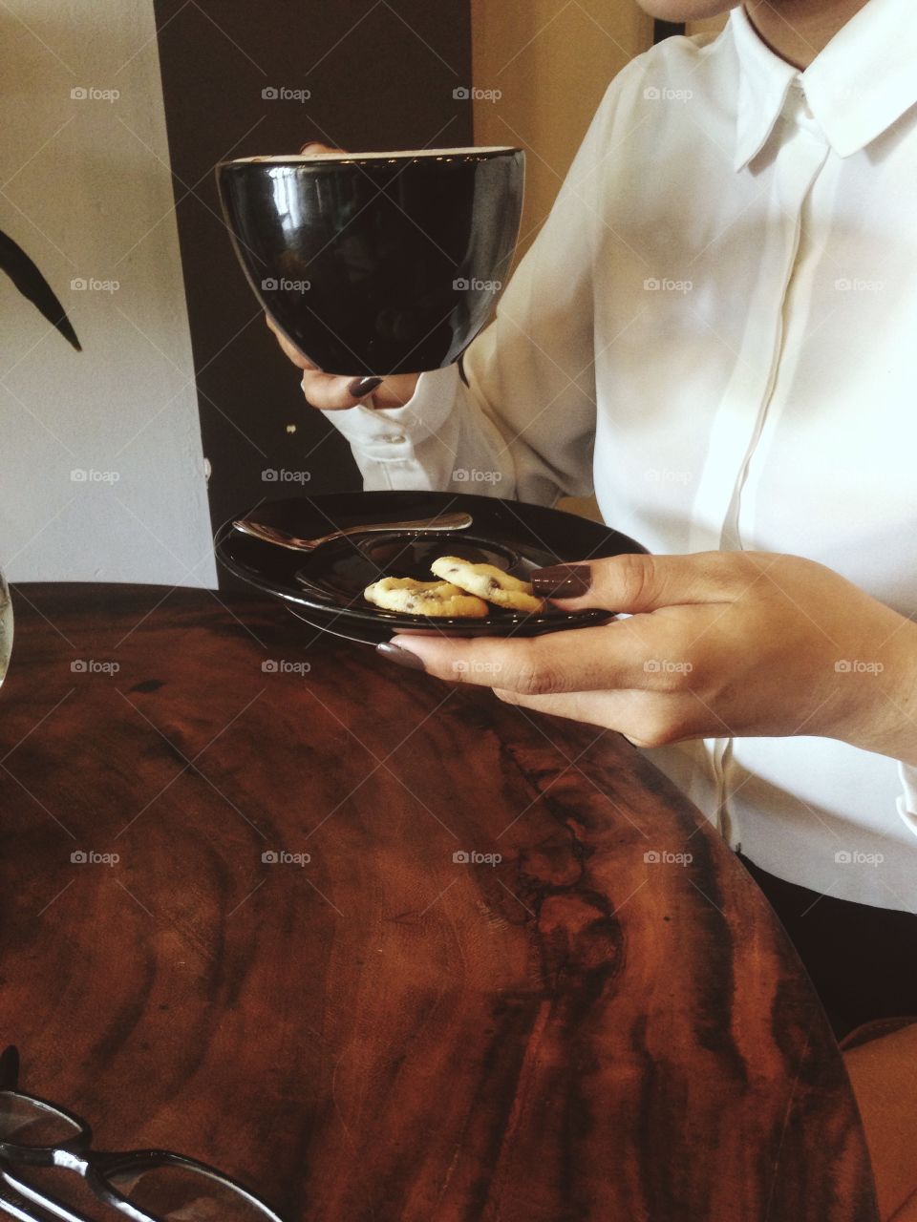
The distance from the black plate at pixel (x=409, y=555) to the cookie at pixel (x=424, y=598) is 0.082 meters.
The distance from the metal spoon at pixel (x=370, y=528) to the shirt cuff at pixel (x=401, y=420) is 0.099 meters.
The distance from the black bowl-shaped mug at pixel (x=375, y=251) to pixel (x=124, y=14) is 0.662 meters.
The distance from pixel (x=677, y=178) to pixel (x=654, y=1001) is 0.446 meters.
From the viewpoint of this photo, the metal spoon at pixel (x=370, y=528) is 0.669 meters away.
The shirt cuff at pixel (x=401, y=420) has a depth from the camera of 0.748 meters.
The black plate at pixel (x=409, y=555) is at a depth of 0.647 meters.
